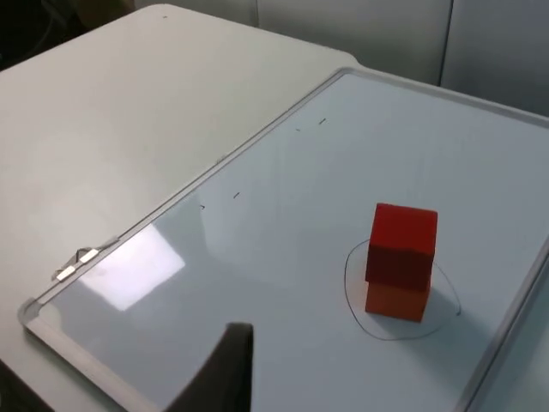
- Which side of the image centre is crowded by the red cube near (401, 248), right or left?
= right
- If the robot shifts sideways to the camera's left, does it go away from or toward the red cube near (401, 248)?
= away from
